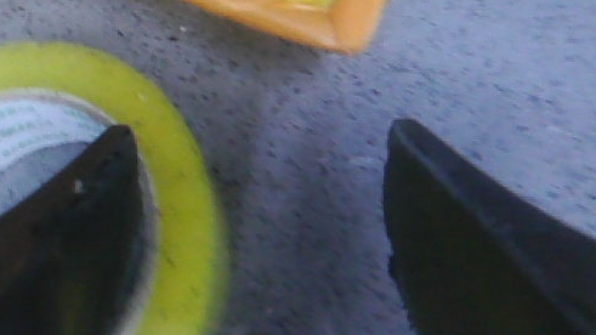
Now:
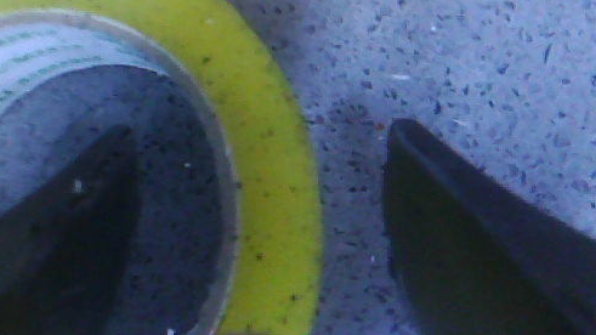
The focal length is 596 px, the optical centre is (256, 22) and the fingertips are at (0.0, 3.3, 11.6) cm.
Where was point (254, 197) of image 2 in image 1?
[171, 223]
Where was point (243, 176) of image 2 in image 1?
[164, 209]
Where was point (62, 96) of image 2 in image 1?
[36, 167]
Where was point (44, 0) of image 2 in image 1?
[26, 83]
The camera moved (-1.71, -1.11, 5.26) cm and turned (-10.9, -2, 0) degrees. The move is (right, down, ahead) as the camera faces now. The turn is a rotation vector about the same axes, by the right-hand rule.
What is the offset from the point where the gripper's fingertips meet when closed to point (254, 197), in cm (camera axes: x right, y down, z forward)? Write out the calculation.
Same point in image 1: (171, 223)
Lens distortion: small
Corrected for the turn = (171, 223) rotated by (10.9, 2, 0) degrees = (195, 102)
Shift in y = 102 − 197 = -95 px
Pixels from centre = 102 − 22 = 80 px
Depth = (focal length × move down − pixels from centre × move ahead) ÷ shift = (596 × (-1.11) − 80 × 5.26) ÷ (-95) = (-661.56 − 420.8) ÷ (-95) = -1082.36 ÷ (-95) = 11.4 cm
Right of the camera = (x − centre x) × depth ÷ focal length = (254 − 256) × 11.4 ÷ 596 = 0.0 cm
Down from the camera = (y − centre y) × depth ÷ focal length = (197 − 22) × 11.4 ÷ 596 = 3.3 cm
Offset = (right, down, depth) − fingertips = (0.0, 3.3, 11.4) − (0.0, 3.3, 11.6) = (0.0, 0.0, -0.2) cm
Is that point where the fingertips would close? yes
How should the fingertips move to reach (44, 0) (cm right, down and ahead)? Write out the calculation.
Same point in image 1: (26, 83)
Lens distortion: small
Corrected for the turn = (26, 83) rotated by (10.9, 2, 0) degrees = (50, -31)
Shift in y = -31 − 0 = -31 px
Pixels from centre = -31 − 22 = -53 px
Depth = (focal length × move down − pixels from centre × move ahead) ÷ shift = (596 × (-1.11) − (-53) × 5.26) ÷ (-31) = (-661.56 − (-278.78)) ÷ (-31) = -382.78 ÷ (-31) = 12.3 cm
Right of the camera = (x − centre x) × depth ÷ focal length = (44 − 256) × 12.3 ÷ 596 = -4.4 cm
Down from the camera = (y − centre y) × depth ÷ focal length = (0 − 22) × 12.3 ÷ 596 = -0.5 cm
Offset = (right, down, depth) − fingertips = (-4.4, -0.5, 12.3) − (0.0, 3.3, 11.6) = (-4.4, -3.8, 0.7) cm
Is that point where the fingertips would close? no
